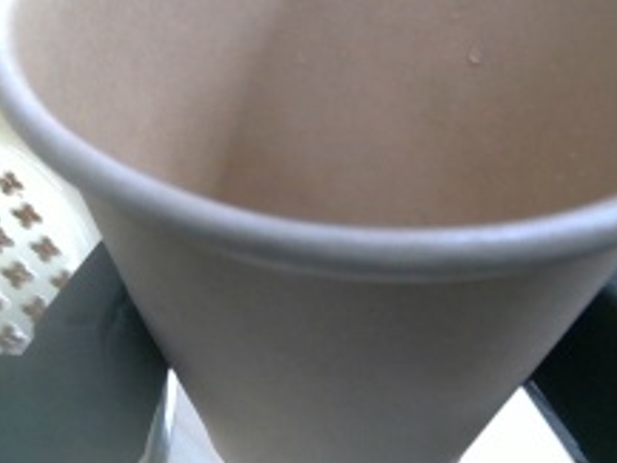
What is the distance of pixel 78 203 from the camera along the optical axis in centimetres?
18.1

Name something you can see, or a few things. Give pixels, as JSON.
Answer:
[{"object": "cup", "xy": [399, 166]}]

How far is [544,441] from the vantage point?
416 millimetres

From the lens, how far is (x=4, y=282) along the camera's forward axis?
160 mm

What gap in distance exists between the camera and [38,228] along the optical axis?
0.17 m

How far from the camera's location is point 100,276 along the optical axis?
0.276 ft
